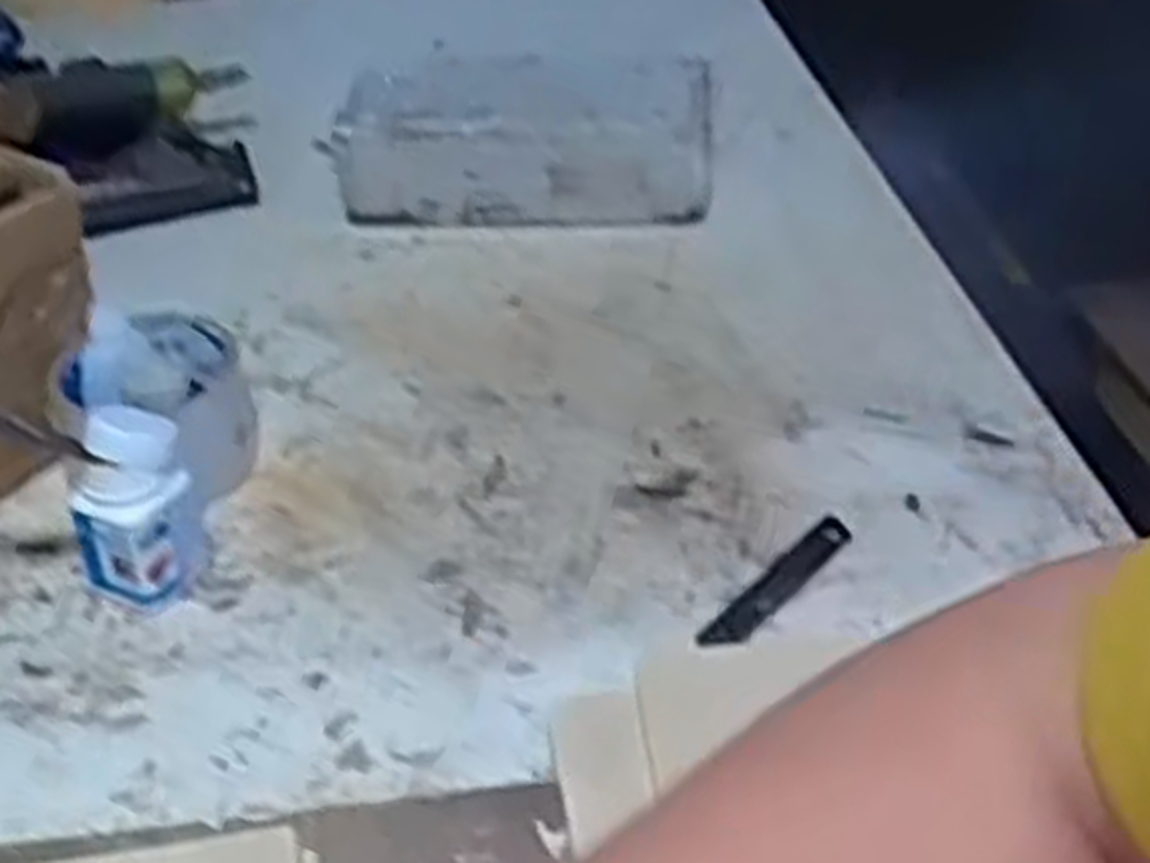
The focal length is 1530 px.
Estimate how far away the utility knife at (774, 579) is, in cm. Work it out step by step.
Edges: (709, 647), (842, 521)
Physical size parallel to the image plane ≈ 7.2 cm
Size in the image = √((842 - 709)² + (647 - 521)²) = 183 px
Distance = focal length × physical size / size in the image = 1530 × 7.2 / 183 = 60.2 cm
